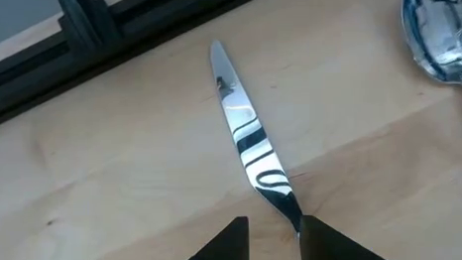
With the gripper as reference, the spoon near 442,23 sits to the right.
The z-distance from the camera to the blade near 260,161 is 16.9 cm.
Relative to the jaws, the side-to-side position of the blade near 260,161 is 0.4 cm left.
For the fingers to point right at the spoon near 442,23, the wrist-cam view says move up.
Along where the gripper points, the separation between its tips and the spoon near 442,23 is 7.0 cm.
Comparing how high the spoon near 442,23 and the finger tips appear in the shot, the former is higher.
